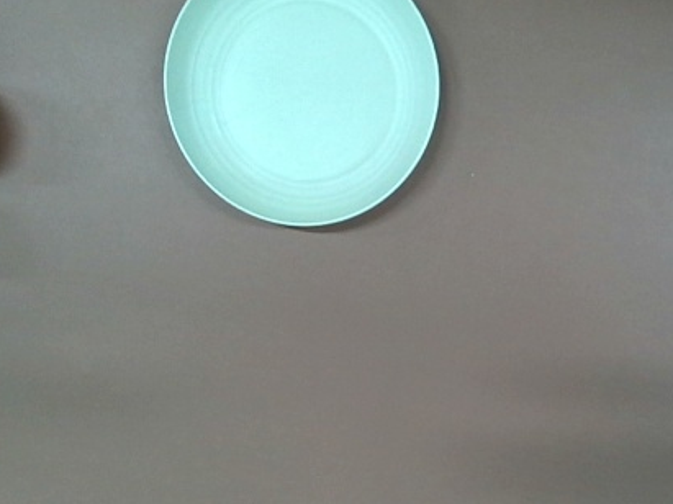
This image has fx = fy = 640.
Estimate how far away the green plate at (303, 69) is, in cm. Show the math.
Actual span: about 22.7 cm
Edges: (164, 83), (438, 83)
Apparent span = 438 - 164 = 274 px
Distance = focal length * actual span / apparent span = 640 * 22.7 / 274 = 53.0 cm
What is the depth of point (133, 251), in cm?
56.1
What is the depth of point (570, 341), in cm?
57.0
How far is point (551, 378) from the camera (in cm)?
57.5
